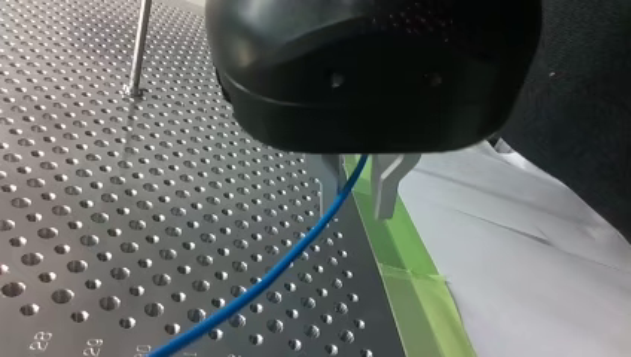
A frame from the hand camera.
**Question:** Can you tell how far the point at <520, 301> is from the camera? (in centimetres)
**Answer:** Somewhere near 34.1 cm.

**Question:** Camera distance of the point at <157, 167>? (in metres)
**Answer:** Maybe 0.316 m.

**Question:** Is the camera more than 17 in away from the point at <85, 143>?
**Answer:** No

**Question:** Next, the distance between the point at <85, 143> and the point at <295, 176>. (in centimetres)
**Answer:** I get 15.5 cm.

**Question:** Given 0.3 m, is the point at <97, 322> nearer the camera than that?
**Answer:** Yes

